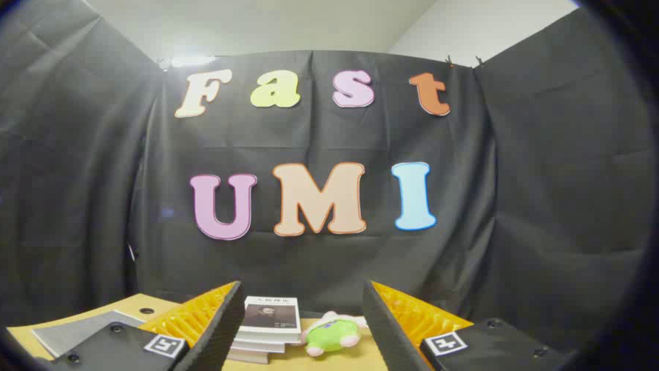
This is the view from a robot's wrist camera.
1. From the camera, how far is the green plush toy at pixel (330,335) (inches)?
approximately 18.8 in
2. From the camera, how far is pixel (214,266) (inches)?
approximately 35.1 in
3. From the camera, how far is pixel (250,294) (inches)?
approximately 34.5 in
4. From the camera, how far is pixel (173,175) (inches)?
approximately 38.1 in
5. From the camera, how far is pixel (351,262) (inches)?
approximately 36.1 in
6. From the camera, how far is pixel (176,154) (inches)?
approximately 38.9 in
